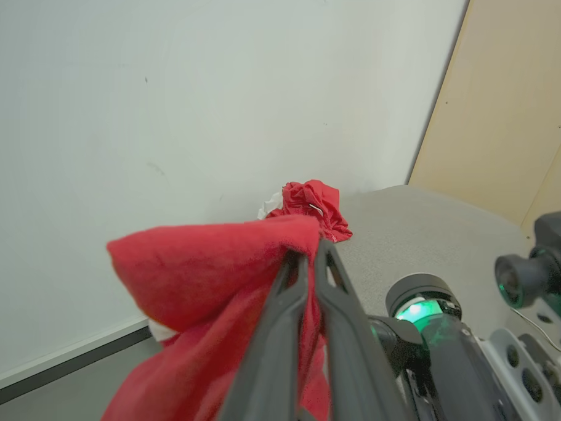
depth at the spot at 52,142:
49.4 cm.
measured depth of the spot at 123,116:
55.5 cm.
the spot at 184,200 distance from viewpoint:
70.3 cm.
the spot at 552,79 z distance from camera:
85.9 cm.
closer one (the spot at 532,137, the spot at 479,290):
The spot at 479,290.
